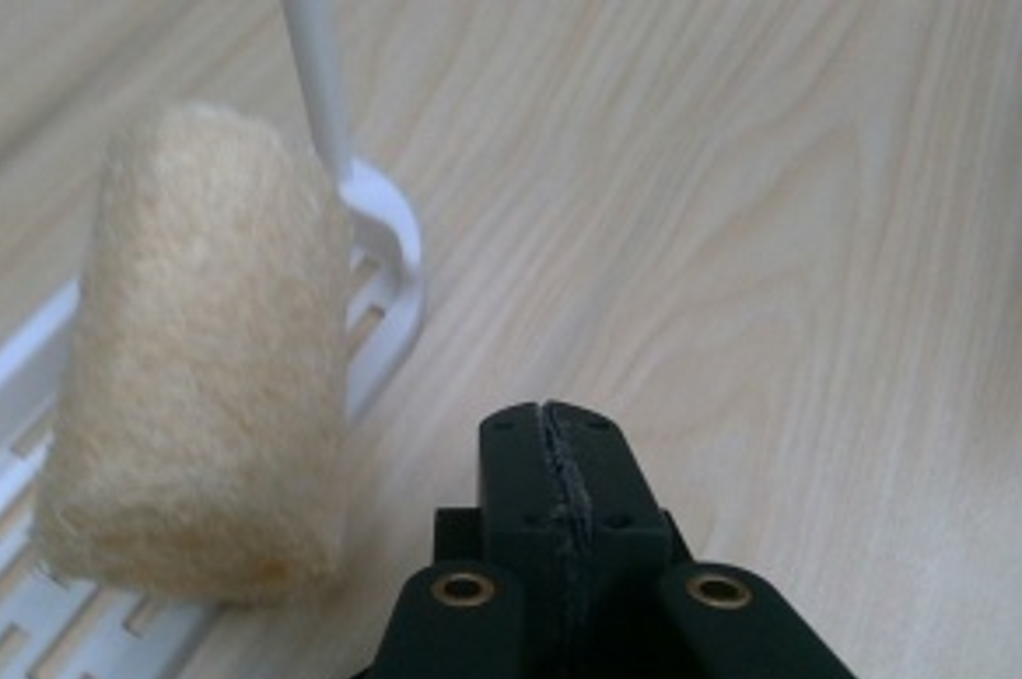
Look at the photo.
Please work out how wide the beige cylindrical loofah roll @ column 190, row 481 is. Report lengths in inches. 1.8 in, roughly.
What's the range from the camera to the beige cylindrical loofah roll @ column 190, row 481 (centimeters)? Approximately 12.0 cm.
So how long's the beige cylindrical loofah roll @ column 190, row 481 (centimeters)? About 8.6 cm.
